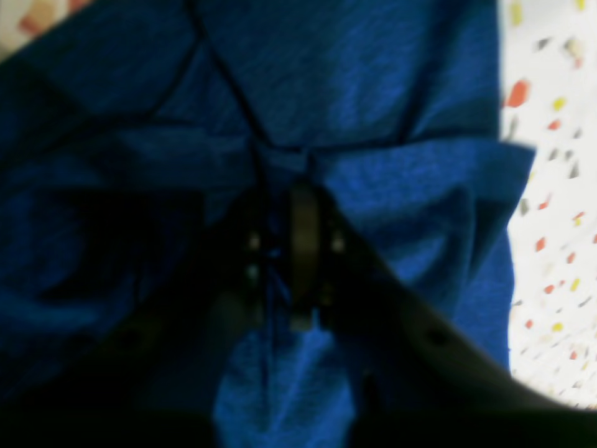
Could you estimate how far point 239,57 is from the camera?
97mm

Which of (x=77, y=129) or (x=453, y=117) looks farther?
(x=453, y=117)

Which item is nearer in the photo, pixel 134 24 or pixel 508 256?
pixel 134 24

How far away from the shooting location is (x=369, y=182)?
121mm

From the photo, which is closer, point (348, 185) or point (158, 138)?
point (158, 138)

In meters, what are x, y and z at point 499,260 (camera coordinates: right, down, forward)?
(0.104, 0.019, 0.179)

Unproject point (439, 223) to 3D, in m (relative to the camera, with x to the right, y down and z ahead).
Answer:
(0.057, 0.000, 0.140)

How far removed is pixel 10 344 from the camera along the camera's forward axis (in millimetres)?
90

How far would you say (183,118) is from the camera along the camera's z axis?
9.5cm

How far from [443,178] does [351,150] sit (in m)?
0.04

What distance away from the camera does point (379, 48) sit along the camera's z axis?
0.375ft

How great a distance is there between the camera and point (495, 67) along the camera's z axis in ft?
0.45

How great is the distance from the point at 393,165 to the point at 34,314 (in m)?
0.12

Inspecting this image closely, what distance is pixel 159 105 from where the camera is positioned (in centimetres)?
9.3

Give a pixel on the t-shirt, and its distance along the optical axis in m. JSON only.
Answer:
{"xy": [349, 81], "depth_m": 0.113}

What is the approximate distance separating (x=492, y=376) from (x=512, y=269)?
0.15 m

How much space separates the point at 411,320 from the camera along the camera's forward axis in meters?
0.07

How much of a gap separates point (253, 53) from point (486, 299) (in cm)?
16.4
